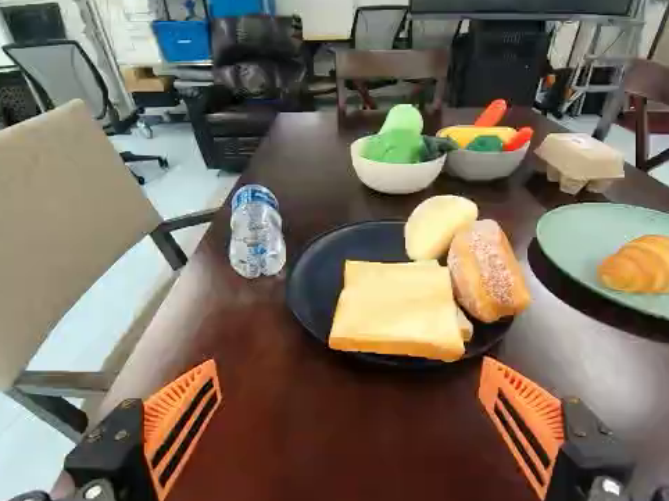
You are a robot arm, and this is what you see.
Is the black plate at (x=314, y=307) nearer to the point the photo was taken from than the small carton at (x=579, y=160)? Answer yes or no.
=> Yes
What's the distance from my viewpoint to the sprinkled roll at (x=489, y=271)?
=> Looks like 0.300 meters.
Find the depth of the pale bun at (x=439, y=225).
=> I'd say 0.387 meters.
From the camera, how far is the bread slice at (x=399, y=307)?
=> It's roughly 0.295 meters from the lens.
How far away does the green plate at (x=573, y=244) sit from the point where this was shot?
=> 0.425 meters or so.
